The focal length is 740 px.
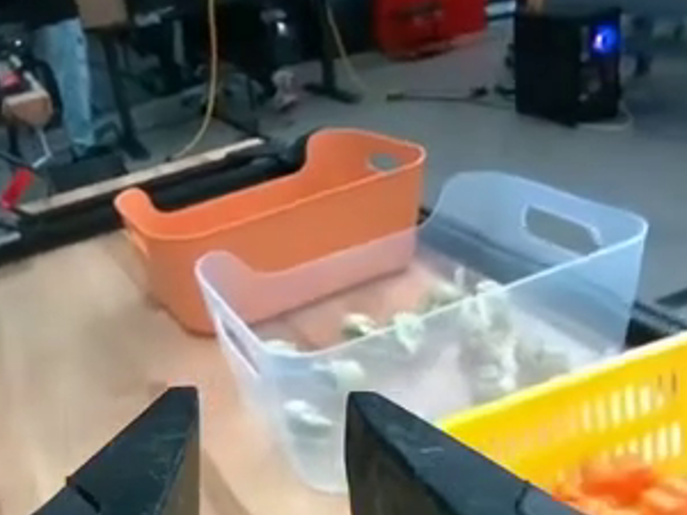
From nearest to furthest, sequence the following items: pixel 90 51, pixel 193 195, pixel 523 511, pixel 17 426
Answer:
pixel 523 511 → pixel 17 426 → pixel 193 195 → pixel 90 51

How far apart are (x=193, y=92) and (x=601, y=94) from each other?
227.1 cm

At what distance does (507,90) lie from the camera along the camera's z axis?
4276 millimetres

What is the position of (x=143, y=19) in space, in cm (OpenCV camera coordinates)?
(-105.6, -124.9, 387.1)

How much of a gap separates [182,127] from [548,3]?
202.9 cm

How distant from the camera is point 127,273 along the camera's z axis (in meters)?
0.610

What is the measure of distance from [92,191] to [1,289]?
254 millimetres

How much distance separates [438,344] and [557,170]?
2.932m

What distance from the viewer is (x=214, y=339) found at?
487mm

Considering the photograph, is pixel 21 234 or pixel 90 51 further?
pixel 90 51

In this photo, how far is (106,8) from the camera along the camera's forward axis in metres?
3.757

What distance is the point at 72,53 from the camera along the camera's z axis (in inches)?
137.85

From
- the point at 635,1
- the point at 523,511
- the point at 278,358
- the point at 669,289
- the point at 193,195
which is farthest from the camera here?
the point at 635,1

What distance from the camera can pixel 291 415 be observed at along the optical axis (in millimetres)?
321

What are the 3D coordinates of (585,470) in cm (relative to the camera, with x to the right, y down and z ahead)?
(9.5, 8.6, 31.2)

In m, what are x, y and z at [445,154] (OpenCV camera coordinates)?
(0.437, -0.457, 3.513)

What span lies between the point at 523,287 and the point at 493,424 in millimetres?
69

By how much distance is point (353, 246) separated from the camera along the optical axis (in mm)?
507

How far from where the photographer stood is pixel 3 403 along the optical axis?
441mm

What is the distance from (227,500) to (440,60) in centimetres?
508.6

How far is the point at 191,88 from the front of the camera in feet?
14.845

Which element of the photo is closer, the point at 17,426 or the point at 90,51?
the point at 17,426
